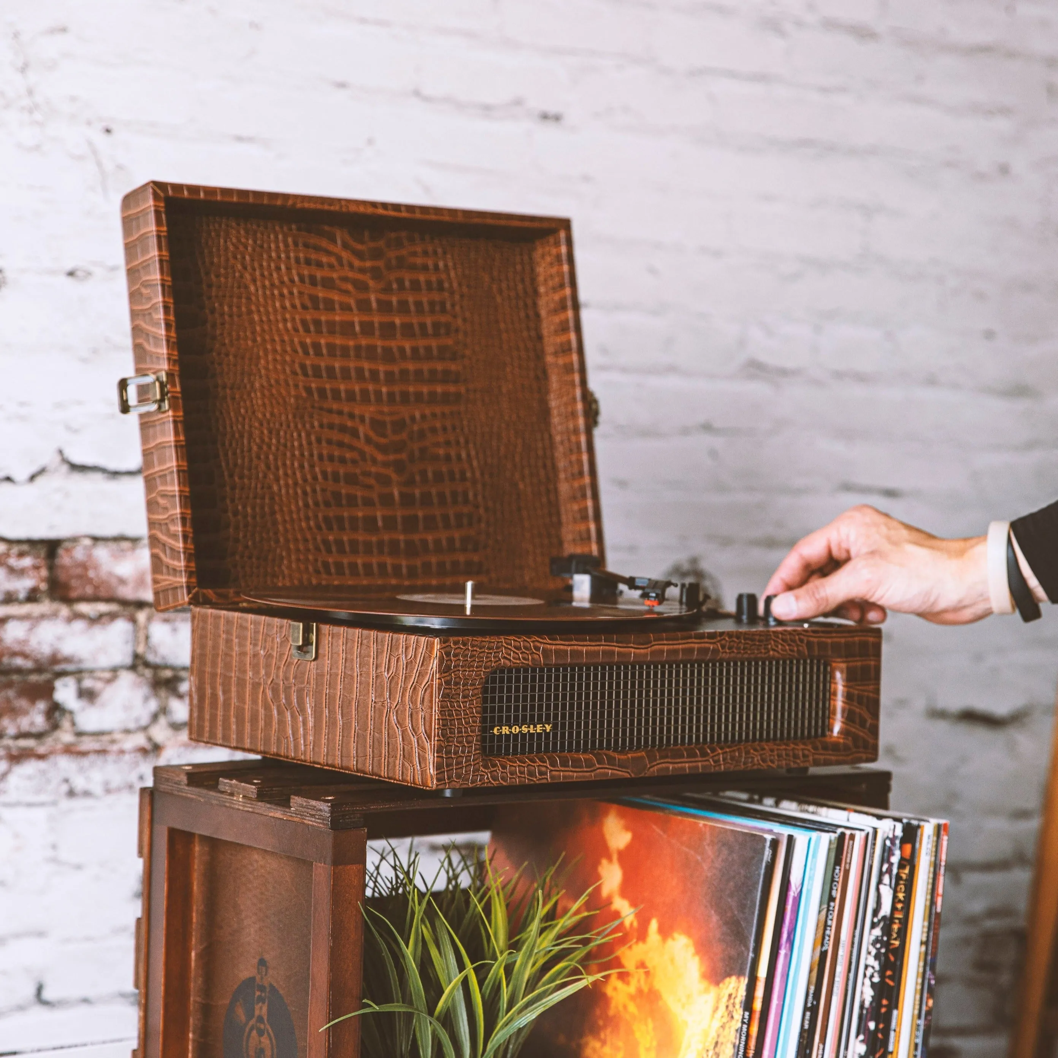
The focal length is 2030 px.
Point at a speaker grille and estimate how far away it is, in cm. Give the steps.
Pixel: (653, 706)
Endpoints: (481, 712), (827, 696)
Span in the image = √((827 − 481)² + (712 − 696)²) = 346 px
True span ≈ 21.6 cm
Distance from the camera = focal length × true span ÷ span in the image = 2030 × 21.6 ÷ 346 = 126.7 cm
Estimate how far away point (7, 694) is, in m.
1.566
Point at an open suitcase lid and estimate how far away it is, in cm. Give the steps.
Pixel: (356, 394)
Endpoints: (135, 338), (592, 453)
Span in the image = √((592 − 135)² + (453 − 338)²) = 471 px
True span ≈ 34.5 cm
Distance from the camera = focal length × true span ÷ span in the image = 2030 × 34.5 ÷ 471 = 148.7 cm
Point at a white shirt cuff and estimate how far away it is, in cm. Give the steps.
Pixel: (999, 568)
Endpoints: (996, 522), (1001, 613)
Span in the image = √((1001 − 996)² + (613 − 522)²) = 91 px
True span ≈ 6.7 cm
Distance from the camera = focal length × true span ÷ span in the image = 2030 × 6.7 ÷ 91 = 149.5 cm
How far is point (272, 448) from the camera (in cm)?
144.5
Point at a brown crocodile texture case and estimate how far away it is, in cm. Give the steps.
Pixel: (442, 697)
Endpoints: (194, 697), (876, 703)
Span in the image = √((876 − 194)² + (703 − 697)²) = 682 px
True span ≈ 42.0 cm
Distance from the camera = focal length × true span ÷ span in the image = 2030 × 42.0 ÷ 682 = 125.0 cm
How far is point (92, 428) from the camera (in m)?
1.604
